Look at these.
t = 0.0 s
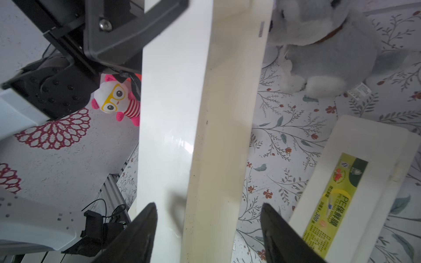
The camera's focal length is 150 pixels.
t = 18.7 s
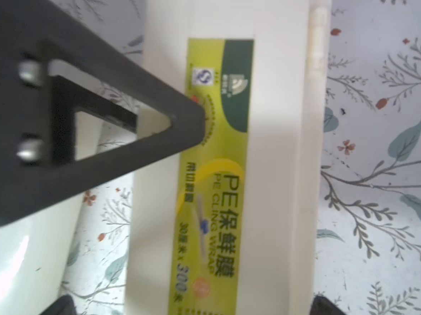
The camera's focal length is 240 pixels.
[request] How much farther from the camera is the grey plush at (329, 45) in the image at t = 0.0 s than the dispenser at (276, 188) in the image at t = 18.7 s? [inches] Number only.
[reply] 5.1
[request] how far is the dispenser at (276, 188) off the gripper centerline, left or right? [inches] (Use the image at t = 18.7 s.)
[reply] right: 1.4
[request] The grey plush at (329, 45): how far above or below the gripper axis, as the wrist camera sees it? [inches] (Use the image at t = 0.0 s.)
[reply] up: 3.7
